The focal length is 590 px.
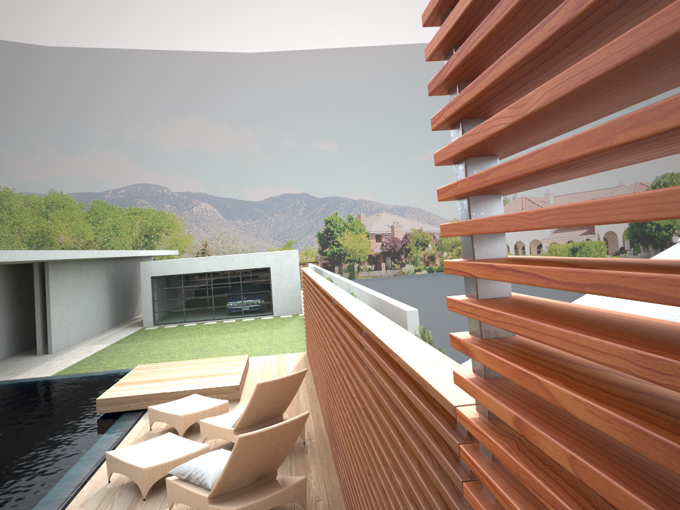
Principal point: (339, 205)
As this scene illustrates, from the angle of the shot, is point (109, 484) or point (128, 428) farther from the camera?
point (128, 428)

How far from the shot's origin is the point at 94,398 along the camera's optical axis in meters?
9.45

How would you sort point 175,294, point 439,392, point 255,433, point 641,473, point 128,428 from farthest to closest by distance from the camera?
point 175,294
point 128,428
point 255,433
point 439,392
point 641,473

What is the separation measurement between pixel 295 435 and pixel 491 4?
4.32m

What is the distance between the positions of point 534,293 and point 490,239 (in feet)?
104

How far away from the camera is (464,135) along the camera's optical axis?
1175 millimetres

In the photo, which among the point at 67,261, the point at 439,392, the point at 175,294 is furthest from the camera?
the point at 175,294

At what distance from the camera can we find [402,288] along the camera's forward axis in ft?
135

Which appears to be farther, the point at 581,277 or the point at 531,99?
the point at 531,99

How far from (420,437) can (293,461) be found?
14.5 feet

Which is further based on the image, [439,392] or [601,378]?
[439,392]

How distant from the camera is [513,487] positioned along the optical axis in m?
1.12

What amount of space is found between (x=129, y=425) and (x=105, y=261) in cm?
1911

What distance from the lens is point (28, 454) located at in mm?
6832

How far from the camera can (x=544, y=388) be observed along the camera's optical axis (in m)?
0.89

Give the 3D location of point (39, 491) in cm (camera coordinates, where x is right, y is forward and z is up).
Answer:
(-290, 566, -276)

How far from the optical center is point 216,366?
10.1 m

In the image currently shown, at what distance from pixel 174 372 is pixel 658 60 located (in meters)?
10.1

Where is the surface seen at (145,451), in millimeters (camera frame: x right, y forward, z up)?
(-1918, 5775, -2416)

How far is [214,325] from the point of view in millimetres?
23890

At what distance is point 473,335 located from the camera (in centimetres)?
132

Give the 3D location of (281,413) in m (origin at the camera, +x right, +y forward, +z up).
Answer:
(-0.66, 6.62, -2.34)

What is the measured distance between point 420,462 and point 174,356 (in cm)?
1606
